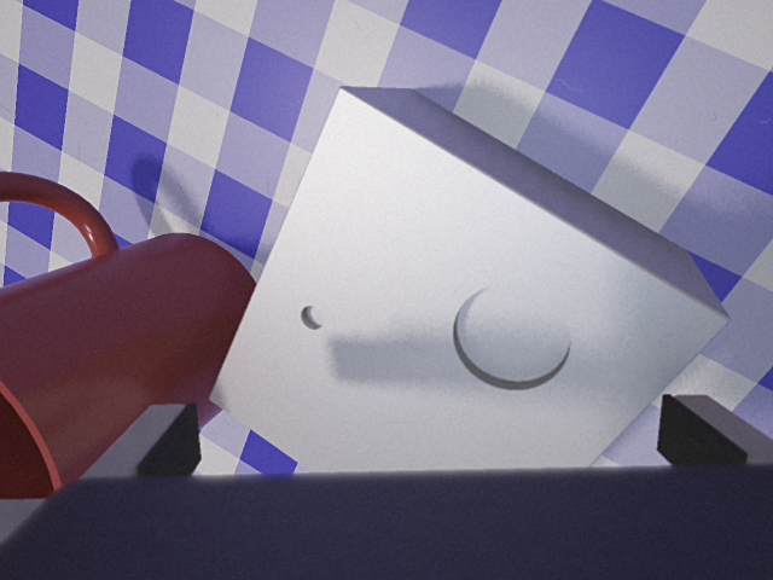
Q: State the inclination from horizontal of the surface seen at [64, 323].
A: approx. 90°
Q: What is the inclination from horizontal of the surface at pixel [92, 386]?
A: approx. 90°
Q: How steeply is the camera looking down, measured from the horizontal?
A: approx. 62°
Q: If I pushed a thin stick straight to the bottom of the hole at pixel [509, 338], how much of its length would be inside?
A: approx. 0.5 centimetres
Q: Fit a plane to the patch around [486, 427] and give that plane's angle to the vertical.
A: approx. 90°
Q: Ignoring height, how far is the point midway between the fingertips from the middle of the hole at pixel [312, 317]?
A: approx. 4.0 centimetres
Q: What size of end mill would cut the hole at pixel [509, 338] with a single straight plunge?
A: approx. 2.7 centimetres
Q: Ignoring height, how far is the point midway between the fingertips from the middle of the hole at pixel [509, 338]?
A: approx. 1.7 centimetres
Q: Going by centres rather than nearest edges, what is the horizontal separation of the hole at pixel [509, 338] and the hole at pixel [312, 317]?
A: approx. 5.1 centimetres
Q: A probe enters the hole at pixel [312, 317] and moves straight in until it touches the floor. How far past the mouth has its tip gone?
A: approx. 0.3 centimetres
